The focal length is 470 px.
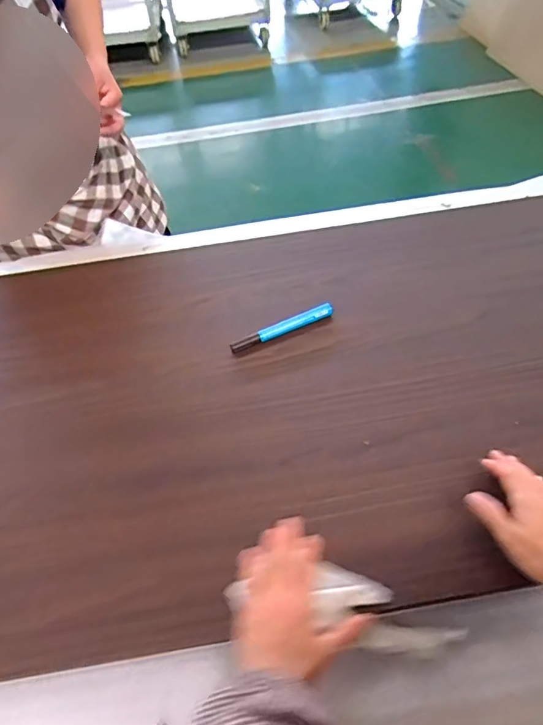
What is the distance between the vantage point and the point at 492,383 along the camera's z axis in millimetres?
628

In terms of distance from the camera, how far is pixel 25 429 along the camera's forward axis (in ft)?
2.111

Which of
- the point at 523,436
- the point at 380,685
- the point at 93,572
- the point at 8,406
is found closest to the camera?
the point at 380,685

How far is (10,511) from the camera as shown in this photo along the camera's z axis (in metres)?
0.568

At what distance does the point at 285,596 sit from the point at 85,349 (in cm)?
46.1

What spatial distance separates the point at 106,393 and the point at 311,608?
39.6 cm

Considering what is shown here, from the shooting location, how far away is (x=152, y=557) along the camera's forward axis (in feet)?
1.727

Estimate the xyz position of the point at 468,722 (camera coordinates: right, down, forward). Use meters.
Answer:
(0.191, 0.349, 0.456)

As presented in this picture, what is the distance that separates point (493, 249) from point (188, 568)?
0.686 m

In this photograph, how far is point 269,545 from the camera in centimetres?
51.3

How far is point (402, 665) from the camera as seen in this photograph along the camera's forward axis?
18.63 inches

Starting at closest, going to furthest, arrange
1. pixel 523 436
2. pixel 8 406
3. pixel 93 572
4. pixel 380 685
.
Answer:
pixel 380 685, pixel 93 572, pixel 523 436, pixel 8 406

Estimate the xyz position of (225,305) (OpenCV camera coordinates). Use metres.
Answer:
(-0.074, -0.092, 0.758)

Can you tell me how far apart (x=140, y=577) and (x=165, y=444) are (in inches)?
6.05

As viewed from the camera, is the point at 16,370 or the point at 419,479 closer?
the point at 419,479

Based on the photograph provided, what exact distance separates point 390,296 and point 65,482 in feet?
1.741

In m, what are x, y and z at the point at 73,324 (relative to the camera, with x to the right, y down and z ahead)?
(-0.308, -0.060, 0.733)

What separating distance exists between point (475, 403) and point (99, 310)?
0.569 m

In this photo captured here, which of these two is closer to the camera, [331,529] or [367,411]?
[331,529]

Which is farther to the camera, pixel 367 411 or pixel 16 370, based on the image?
pixel 16 370

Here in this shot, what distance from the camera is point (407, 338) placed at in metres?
0.688

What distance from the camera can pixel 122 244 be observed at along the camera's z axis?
3.312 ft

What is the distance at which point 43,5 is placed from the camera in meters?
0.732
